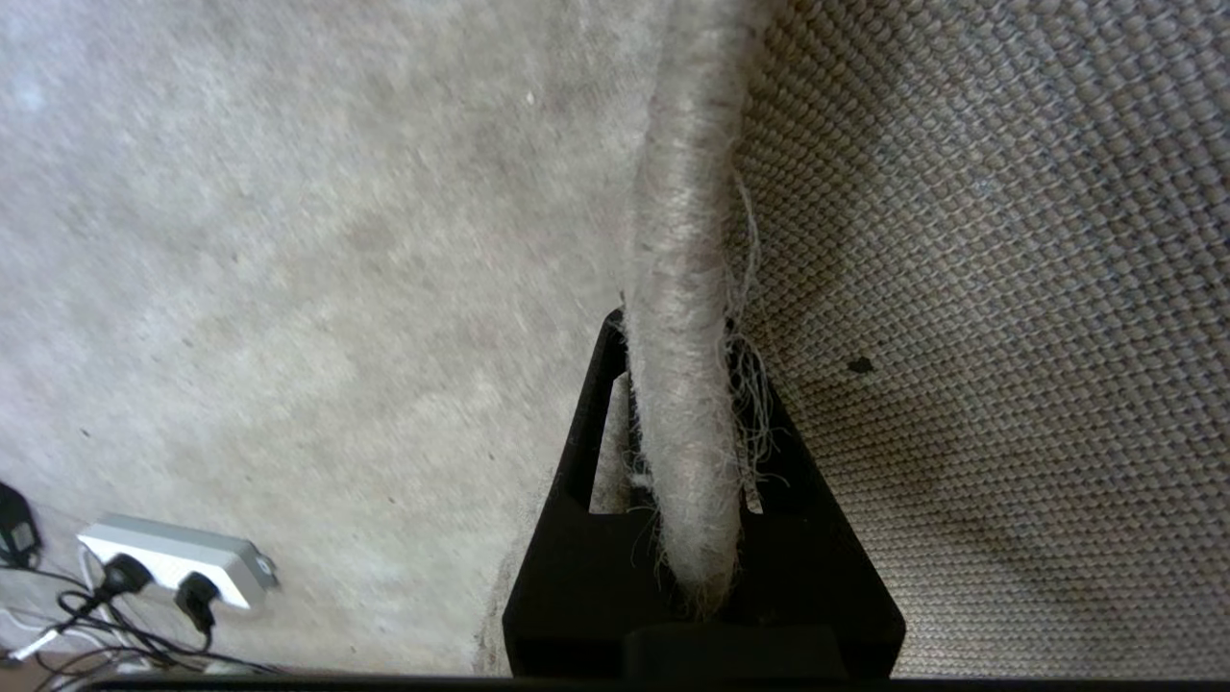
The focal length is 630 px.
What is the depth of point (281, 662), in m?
0.669
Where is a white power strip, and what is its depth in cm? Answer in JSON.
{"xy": [177, 551], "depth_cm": 55.1}
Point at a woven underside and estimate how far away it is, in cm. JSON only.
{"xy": [949, 368], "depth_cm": 20.2}
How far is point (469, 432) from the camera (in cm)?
37.4
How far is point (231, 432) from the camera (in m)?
0.457
